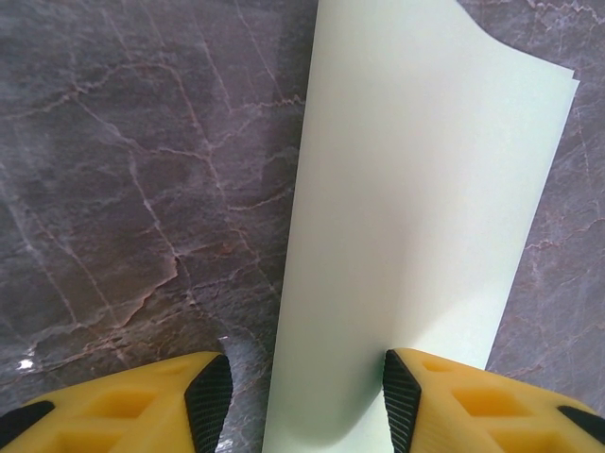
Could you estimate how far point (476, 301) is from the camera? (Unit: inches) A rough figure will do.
5 in

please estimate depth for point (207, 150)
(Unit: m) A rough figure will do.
0.07 m

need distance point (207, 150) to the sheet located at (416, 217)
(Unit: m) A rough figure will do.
0.06 m

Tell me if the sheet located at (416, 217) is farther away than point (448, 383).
yes

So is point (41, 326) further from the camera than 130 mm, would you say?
no

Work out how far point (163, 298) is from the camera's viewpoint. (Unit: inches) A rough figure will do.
3 in

